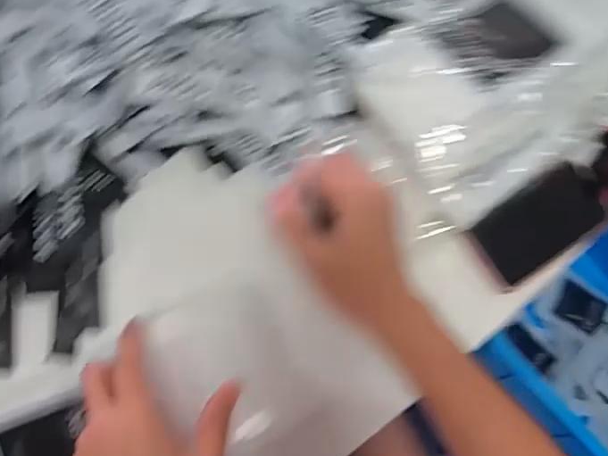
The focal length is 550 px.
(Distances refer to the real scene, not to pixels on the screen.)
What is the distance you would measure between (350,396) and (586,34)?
0.361m

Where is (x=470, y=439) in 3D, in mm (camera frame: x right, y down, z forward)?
(102, 134, 316)

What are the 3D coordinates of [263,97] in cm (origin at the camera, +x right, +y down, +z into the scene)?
(-3.4, -10.5, 43.5)

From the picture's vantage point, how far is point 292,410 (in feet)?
1.220

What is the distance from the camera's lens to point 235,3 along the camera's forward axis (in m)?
0.432

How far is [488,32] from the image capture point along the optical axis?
41.6 centimetres

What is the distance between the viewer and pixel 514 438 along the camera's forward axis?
31.4 centimetres

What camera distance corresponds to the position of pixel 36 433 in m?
0.333

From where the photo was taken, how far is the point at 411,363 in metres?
0.312

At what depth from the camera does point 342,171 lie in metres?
0.308

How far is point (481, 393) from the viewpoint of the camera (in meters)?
0.315

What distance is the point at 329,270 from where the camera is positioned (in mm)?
302

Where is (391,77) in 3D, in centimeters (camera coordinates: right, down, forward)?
(6.6, -11.6, 40.7)
